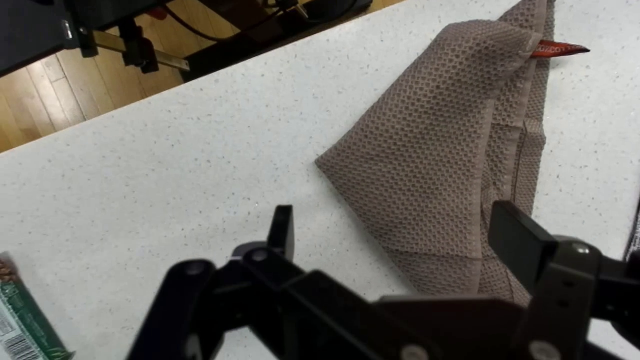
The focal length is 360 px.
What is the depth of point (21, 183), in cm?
36.5
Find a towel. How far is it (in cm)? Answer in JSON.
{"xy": [425, 150], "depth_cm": 32.0}
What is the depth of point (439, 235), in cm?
33.8
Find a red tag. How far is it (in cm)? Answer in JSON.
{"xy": [558, 49], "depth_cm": 29.7}
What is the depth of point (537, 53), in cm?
29.7
